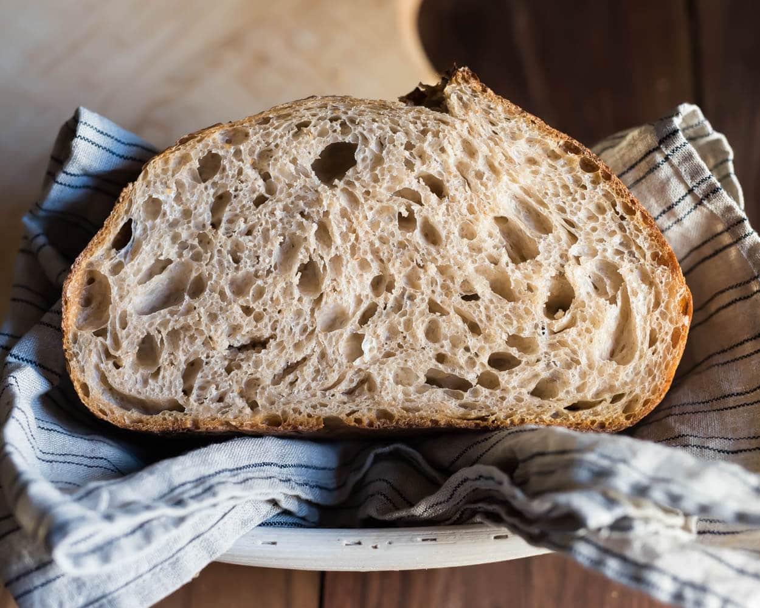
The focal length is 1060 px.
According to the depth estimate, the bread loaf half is 312 mm from the camera.
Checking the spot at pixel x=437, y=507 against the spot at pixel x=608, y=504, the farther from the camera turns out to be the spot at pixel x=437, y=507.
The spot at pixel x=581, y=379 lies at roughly 314 mm from the camera.
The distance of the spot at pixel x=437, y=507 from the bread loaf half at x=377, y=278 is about 68 mm.
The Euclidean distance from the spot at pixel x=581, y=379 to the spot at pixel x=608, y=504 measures 63 mm.
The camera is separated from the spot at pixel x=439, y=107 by 322 mm.
